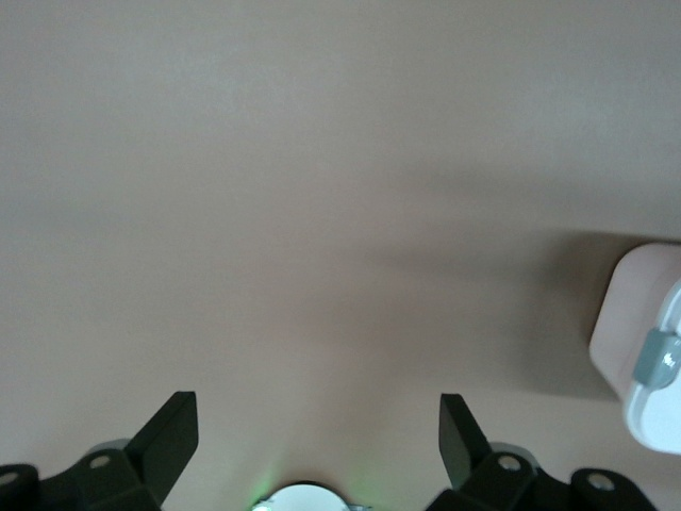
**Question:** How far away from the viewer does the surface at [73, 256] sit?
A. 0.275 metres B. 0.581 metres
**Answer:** B

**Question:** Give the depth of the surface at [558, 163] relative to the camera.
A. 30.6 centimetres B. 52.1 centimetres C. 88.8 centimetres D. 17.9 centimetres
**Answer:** B

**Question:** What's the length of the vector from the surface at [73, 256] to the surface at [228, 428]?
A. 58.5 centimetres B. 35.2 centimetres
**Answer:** B

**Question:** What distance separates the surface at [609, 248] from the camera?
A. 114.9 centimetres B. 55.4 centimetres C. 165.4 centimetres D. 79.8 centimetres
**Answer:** B

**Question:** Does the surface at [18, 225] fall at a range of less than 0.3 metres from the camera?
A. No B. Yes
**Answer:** A

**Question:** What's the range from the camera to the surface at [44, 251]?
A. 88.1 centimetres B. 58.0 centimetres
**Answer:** B

